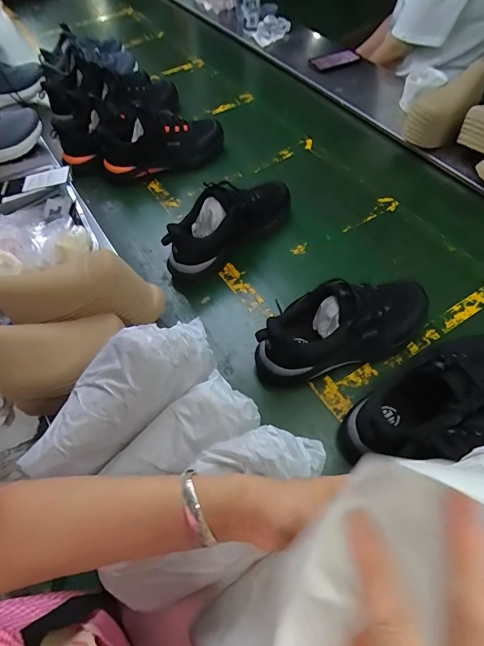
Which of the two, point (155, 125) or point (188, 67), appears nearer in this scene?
point (155, 125)

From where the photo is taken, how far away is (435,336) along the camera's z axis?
2.304ft

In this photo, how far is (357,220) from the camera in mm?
854

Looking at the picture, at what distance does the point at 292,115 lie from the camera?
1.162 m

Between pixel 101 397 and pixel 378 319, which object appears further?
pixel 378 319

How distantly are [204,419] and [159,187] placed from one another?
0.659m

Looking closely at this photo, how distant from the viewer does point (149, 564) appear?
1.268 ft

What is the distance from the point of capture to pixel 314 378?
66.2 cm

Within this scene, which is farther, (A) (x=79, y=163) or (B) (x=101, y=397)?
(A) (x=79, y=163)

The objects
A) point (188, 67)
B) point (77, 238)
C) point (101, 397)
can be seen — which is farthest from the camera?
point (188, 67)

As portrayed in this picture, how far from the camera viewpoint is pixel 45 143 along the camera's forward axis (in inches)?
40.91

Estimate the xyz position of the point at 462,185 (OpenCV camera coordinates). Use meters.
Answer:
(0.513, -0.320, 0.906)

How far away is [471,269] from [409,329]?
24.0 cm

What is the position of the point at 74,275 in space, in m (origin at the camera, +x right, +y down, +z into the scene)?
(-0.245, -0.069, 0.570)

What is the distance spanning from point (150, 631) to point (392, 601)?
47.9cm

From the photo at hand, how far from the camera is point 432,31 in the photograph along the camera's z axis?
3.591ft

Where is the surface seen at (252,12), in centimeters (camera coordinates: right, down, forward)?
(3.4, -96.7, 121.1)

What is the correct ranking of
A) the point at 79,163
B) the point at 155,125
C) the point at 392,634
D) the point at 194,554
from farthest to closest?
the point at 79,163, the point at 155,125, the point at 194,554, the point at 392,634

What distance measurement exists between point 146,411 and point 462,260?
68.7cm

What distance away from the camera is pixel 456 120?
90.5cm

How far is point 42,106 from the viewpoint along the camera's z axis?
1299 mm

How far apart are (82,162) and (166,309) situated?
0.545 m

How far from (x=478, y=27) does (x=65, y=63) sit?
1.212 m
